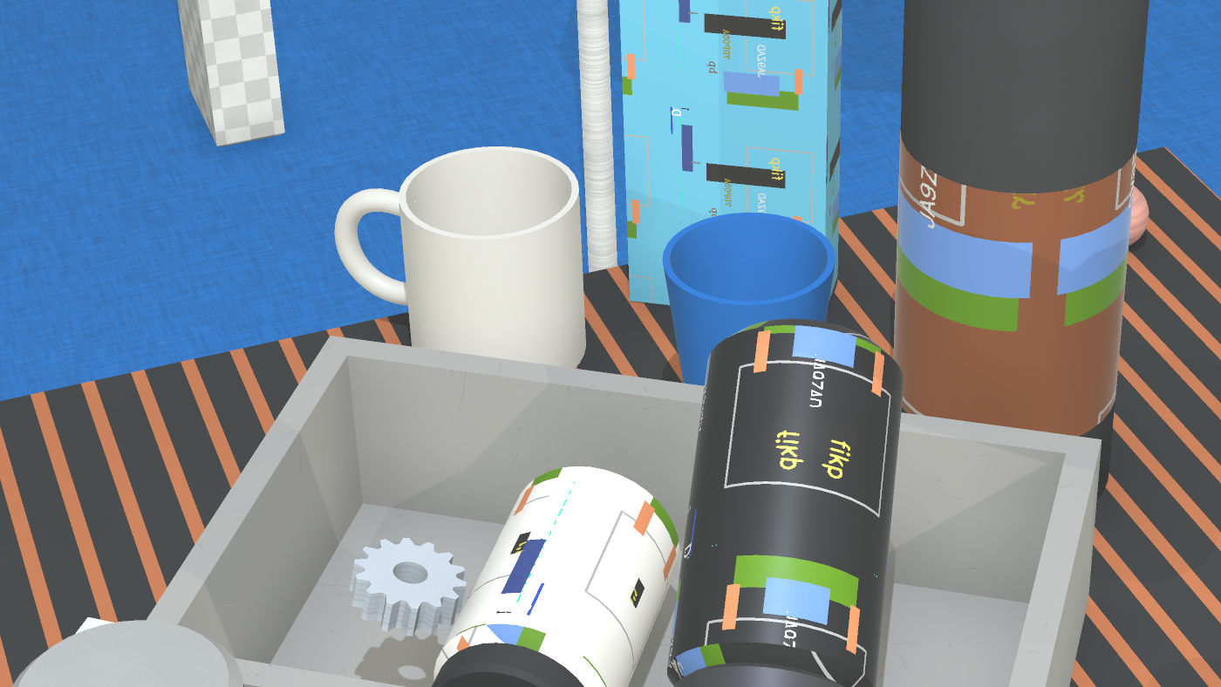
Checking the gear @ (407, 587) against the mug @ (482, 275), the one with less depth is the gear.
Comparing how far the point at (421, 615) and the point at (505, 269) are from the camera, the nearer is the point at (421, 615).
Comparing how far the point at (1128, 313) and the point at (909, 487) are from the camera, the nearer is the point at (909, 487).
